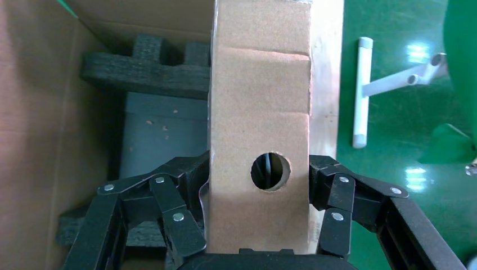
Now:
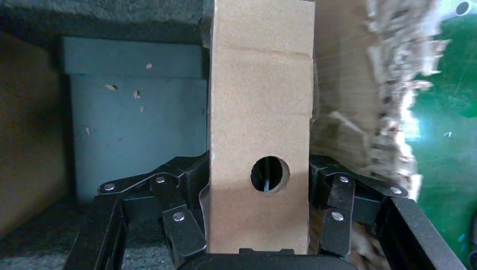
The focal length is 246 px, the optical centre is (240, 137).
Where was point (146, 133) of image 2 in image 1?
[167, 153]
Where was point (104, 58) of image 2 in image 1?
[149, 104]
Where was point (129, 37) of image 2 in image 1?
[166, 94]
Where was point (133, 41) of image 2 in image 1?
[167, 96]
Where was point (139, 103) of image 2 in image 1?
[165, 134]
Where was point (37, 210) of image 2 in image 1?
[91, 196]
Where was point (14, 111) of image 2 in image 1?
[94, 131]
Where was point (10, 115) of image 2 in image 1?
[91, 133]
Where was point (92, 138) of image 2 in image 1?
[132, 153]
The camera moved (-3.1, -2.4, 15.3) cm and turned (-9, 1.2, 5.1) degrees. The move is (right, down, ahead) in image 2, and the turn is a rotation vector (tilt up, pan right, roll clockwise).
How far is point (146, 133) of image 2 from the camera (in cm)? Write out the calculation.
In image 1: (167, 153)
Lens distortion: small
Corrected for the turn = (167, 153) rotated by (9, -1.2, -5.1) degrees = (161, 121)
Shift in x = 161 - 146 = 15 px
Pixels from centre = 161 - 240 = -79 px
Depth = (focal length * move right - pixels from centre * move ahead) / shift = (246 * (-3.1) - (-79) * 15.3) / 15 = (-762.6 - (-1208.7)) / 15 = 446.1 / 15 = 29.7 cm
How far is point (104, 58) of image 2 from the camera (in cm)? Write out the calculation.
In image 1: (149, 104)
Lens distortion: small
Corrected for the turn = (149, 104) rotated by (9, -1.2, -5.1) degrees = (136, 72)
Shift in x = 136 - 104 = 32 px
Pixels from centre = 136 - 240 = -104 px
Depth = (focal length * move right - pixels from centre * move ahead) / shift = (246 * (-3.1) - (-104) * 15.3) / 32 = (-762.6 - (-1591.2)) / 32 = 828.6 / 32 = 25.9 cm
